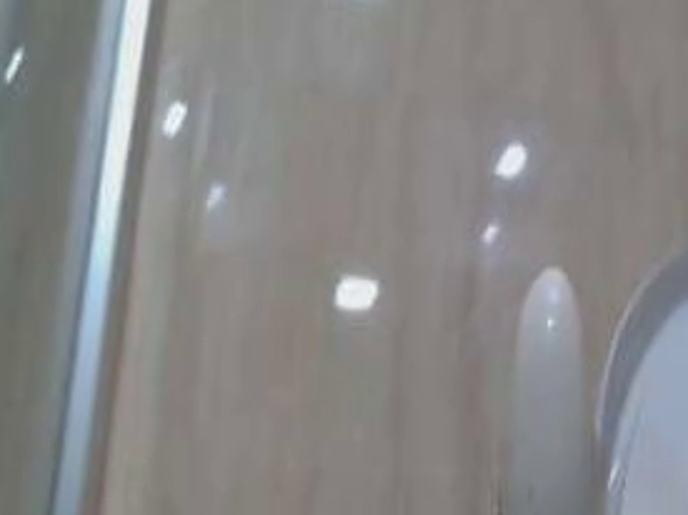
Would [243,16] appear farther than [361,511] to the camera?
Yes

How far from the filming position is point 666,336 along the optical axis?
0.580 meters

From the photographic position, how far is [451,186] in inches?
34.46

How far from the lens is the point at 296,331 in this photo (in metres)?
0.822

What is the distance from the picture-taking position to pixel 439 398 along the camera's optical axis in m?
0.790

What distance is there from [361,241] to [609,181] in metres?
0.279

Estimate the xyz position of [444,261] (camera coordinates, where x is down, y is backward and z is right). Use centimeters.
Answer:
(0.4, -84.4, 10.4)

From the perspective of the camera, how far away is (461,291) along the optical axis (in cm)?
83.1

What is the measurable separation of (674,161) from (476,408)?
327 millimetres

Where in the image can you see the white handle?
(546,433)

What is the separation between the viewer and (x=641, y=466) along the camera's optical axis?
0.519 meters

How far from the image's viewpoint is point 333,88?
922 mm

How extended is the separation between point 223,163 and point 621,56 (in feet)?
1.517

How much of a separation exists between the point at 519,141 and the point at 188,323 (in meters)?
0.375

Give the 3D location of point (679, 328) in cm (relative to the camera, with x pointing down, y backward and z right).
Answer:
(4.0, -58.5, 25.4)

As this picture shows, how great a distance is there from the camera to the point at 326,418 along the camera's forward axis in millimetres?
789
